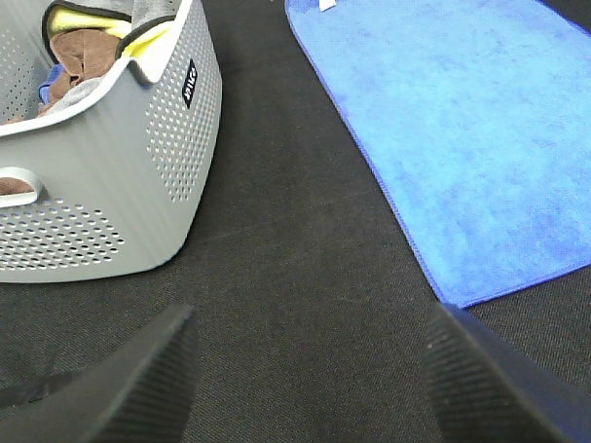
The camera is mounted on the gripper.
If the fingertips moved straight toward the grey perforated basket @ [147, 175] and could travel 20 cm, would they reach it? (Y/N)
N
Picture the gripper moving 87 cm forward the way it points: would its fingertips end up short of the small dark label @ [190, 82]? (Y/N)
N
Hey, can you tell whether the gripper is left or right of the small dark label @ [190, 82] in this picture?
right
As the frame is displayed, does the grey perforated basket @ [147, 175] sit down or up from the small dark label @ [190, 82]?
down
